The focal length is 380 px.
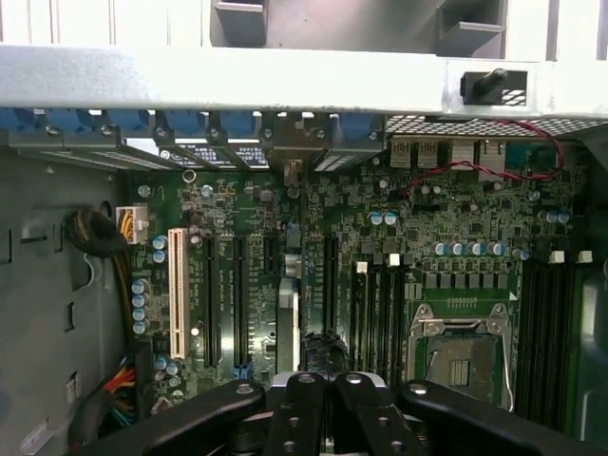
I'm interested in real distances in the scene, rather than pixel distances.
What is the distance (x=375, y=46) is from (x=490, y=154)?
0.369 feet

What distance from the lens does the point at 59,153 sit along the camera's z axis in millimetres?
160

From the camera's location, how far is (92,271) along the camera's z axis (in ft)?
0.664

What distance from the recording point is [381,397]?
0.318ft

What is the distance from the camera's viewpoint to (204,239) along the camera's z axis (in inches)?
9.82

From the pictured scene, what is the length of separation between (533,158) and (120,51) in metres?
0.262

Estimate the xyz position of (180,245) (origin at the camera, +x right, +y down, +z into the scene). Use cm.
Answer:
(-7.9, 0.9, 24.1)

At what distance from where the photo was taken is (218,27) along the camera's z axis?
258mm

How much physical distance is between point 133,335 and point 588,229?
328 millimetres

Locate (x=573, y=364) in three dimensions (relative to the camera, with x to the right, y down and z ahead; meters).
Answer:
(0.200, 0.098, 0.273)

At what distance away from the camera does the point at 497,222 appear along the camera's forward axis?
0.864 feet

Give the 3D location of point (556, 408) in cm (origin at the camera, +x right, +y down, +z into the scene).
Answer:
(18.8, 13.1, 27.5)

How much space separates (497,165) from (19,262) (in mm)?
258

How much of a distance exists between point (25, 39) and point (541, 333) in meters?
0.425

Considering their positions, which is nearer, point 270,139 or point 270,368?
point 270,139

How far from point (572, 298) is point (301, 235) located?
0.214 m

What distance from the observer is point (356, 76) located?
0.105m

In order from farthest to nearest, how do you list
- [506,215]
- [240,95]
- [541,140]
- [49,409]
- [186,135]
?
[506,215]
[541,140]
[49,409]
[186,135]
[240,95]

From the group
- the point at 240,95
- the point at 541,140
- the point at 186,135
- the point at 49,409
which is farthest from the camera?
the point at 541,140

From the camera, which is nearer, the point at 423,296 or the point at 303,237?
the point at 303,237

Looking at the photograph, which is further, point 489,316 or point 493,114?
point 489,316

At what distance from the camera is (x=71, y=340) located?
0.647ft

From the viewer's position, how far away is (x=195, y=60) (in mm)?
101
